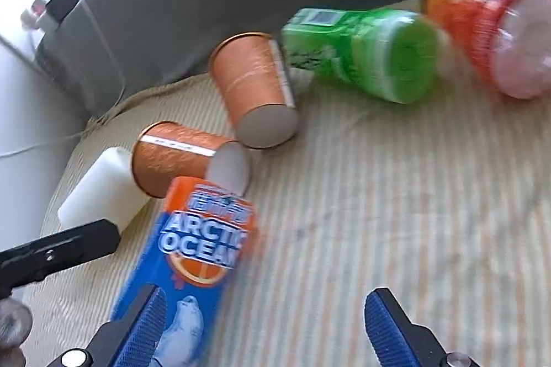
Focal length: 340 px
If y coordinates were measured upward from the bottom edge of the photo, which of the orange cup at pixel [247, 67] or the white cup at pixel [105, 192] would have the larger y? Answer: The orange cup
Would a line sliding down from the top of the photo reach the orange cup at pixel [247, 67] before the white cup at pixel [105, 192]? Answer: Yes
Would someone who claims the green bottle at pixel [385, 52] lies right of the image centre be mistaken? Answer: No
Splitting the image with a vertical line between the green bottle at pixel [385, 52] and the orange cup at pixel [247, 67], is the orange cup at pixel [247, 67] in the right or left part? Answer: Left
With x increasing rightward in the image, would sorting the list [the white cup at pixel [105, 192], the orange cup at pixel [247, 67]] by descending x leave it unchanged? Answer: No
